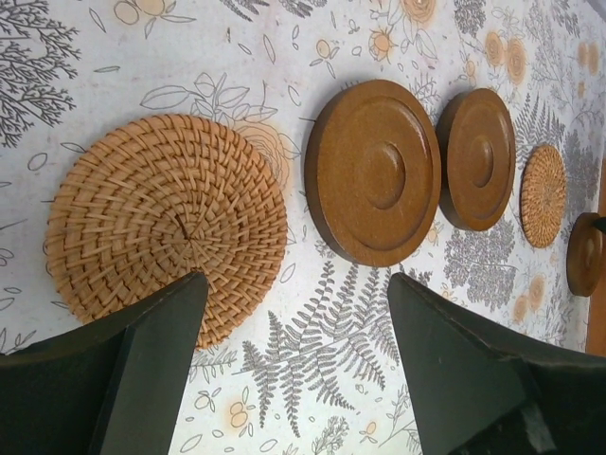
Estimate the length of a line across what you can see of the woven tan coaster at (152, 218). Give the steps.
Real size ≈ 9.6 cm
Edge pixels: (54, 200), (284, 253)
Size in pixels = √((284 − 54)² + (253 − 200)²) = 236 px
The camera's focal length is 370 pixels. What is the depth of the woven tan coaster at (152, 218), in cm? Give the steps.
Distance from the camera = focal length × real size ÷ size in pixels = 370 × 9.6 ÷ 236 = 15.1 cm
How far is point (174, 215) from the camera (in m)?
0.149
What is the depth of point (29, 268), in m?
0.125
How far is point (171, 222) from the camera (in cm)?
14.9
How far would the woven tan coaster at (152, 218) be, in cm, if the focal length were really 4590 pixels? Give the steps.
Distance from the camera = focal length × real size ÷ size in pixels = 4590 × 9.6 ÷ 236 = 186.7 cm
